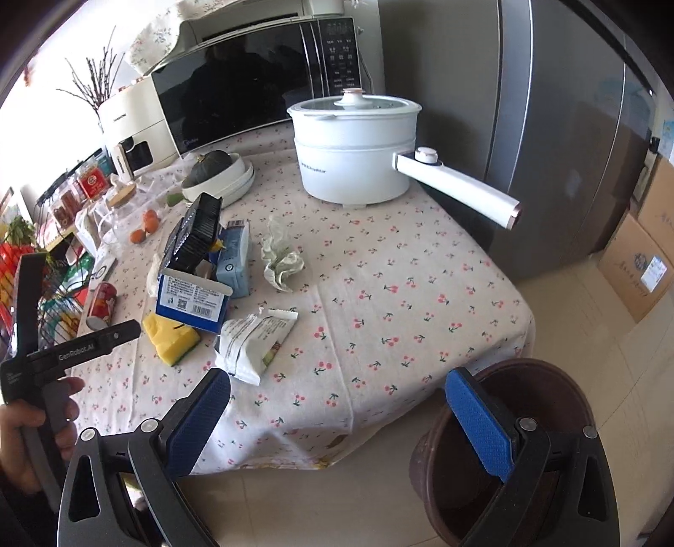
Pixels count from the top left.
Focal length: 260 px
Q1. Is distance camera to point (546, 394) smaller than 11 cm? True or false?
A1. false

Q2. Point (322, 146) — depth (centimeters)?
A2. The camera is 35.6 cm from point (322, 146).

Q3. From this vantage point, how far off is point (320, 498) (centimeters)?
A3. 41.5 cm from the camera.

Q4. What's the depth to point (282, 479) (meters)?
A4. Roughly 0.446 m from the viewpoint.

